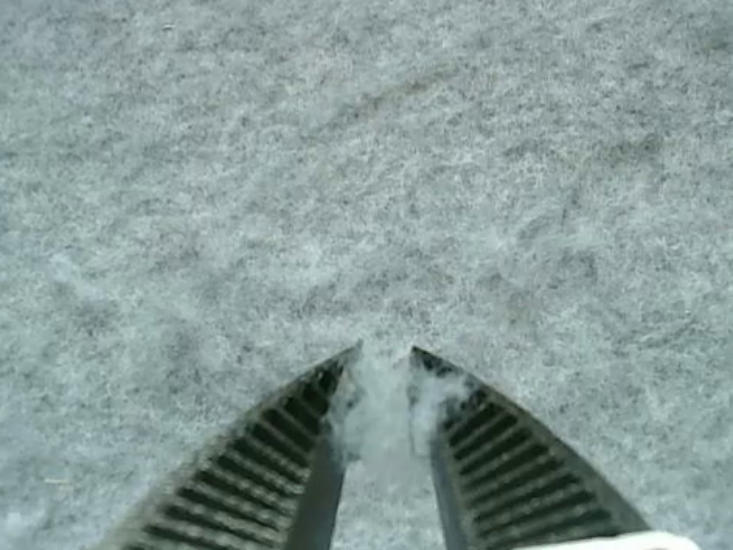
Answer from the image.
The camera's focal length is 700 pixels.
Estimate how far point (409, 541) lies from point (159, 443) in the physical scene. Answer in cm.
About 6.3 centimeters

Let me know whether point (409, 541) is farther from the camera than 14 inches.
No

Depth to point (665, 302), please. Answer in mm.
About 170 millimeters

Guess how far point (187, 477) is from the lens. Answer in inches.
About 3.9 inches

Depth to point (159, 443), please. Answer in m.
About 0.169 meters

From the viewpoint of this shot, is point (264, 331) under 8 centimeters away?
No

